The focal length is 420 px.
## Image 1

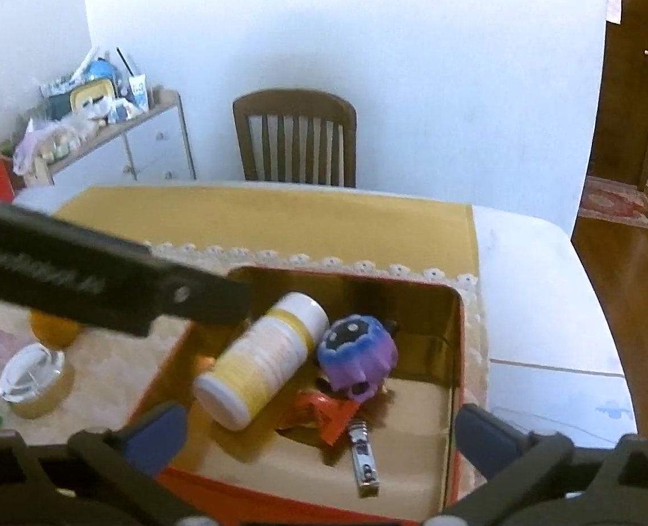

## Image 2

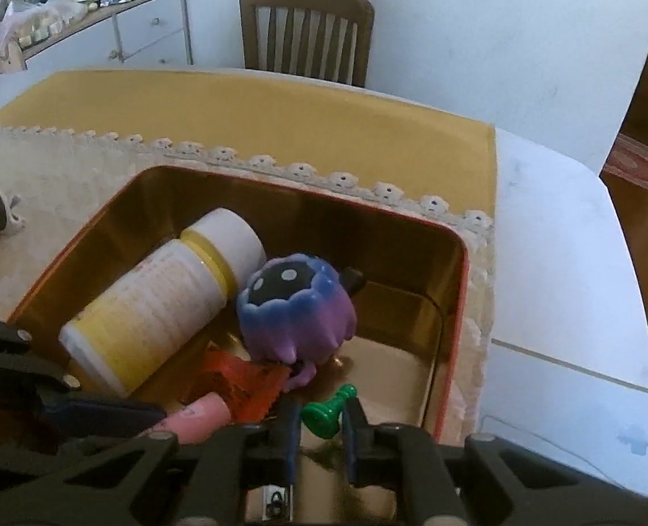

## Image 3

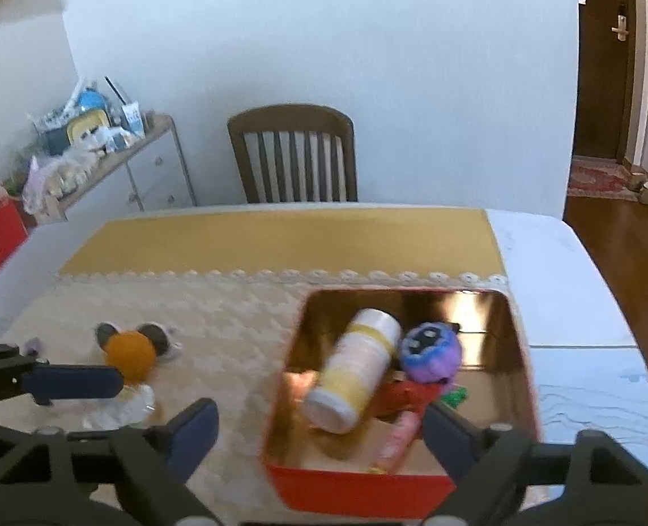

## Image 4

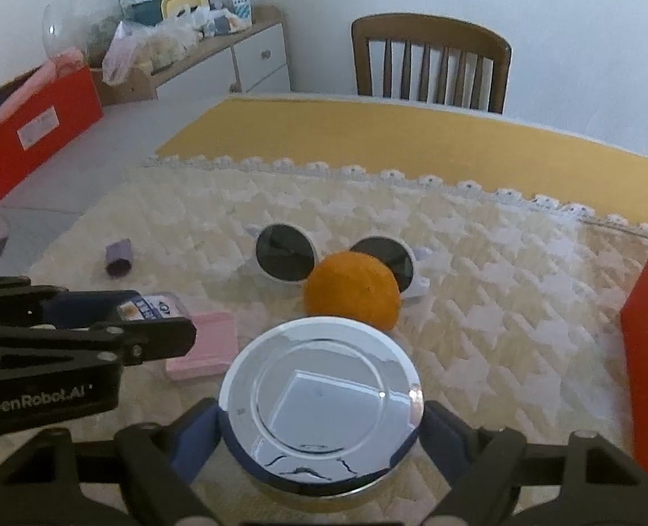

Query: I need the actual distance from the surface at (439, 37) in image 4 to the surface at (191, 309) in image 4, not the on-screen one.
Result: 37.4 in
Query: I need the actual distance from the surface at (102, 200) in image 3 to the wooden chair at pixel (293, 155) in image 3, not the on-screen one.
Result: 22.6 in
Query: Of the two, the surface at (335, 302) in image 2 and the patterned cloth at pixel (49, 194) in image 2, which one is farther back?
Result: the patterned cloth at pixel (49, 194) in image 2
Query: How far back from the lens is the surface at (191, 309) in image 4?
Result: 10.7 in
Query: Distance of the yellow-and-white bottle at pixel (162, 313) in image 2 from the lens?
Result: 6.8 in
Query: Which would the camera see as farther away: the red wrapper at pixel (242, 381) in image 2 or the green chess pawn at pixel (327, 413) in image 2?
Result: the red wrapper
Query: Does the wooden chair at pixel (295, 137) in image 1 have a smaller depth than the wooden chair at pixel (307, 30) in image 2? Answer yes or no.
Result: no
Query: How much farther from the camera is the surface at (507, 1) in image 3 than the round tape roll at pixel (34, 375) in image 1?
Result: 25.2 in
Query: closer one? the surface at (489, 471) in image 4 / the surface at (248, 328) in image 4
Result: the surface at (489, 471) in image 4
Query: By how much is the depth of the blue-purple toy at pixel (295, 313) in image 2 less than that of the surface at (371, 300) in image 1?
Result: 5.9 in
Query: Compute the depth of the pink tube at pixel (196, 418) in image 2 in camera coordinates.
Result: 6.1 in
